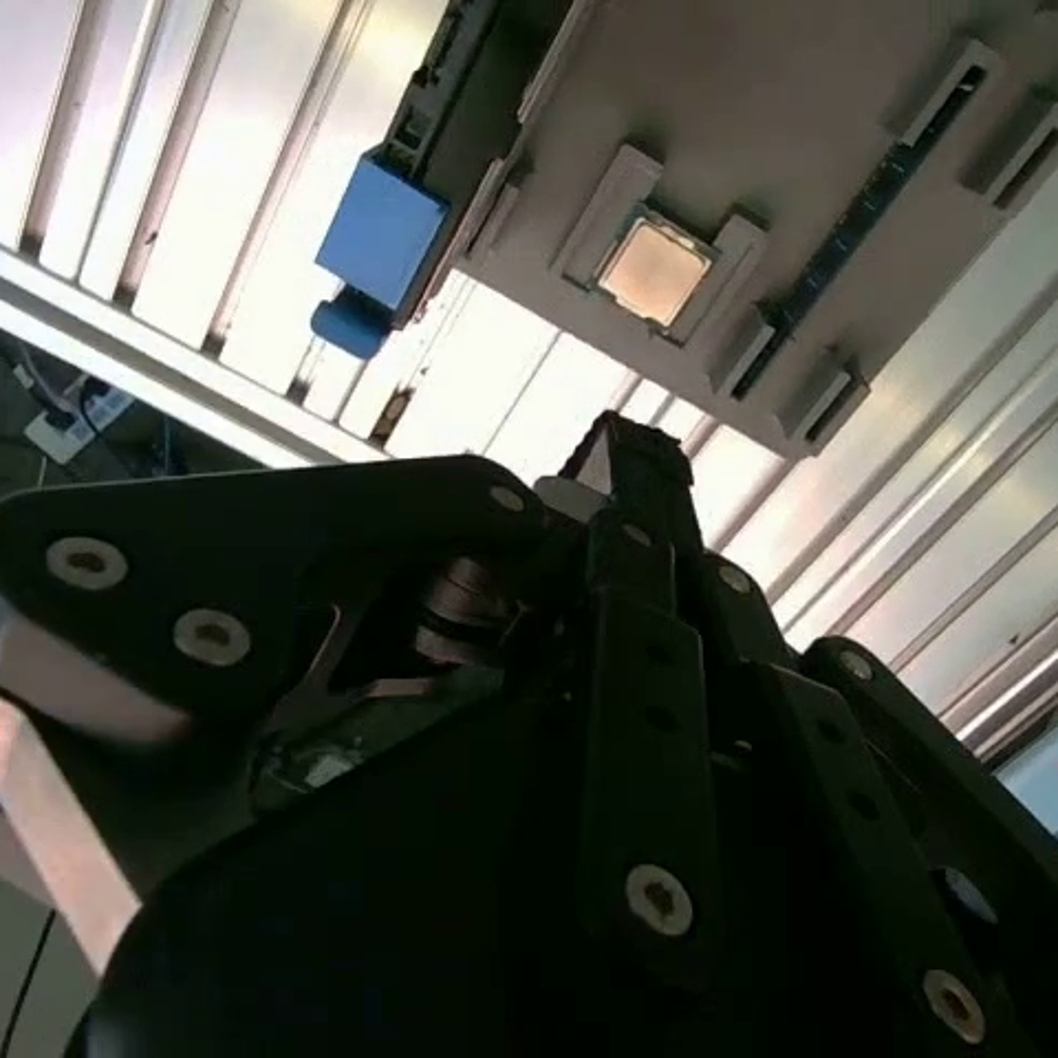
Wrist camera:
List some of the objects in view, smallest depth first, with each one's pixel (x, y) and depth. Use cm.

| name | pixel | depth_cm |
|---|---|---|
| blue plastic block | [382, 230] | 18.7 |
| blue plastic block | [344, 325] | 19.6 |

